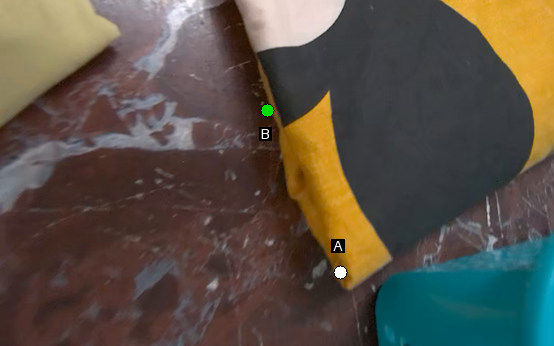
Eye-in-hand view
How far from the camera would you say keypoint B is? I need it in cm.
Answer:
It's about 17.7 cm away.
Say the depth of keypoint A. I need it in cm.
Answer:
Somewhere near 16.1 cm.
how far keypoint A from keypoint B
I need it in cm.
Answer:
Close to 7.8 cm.
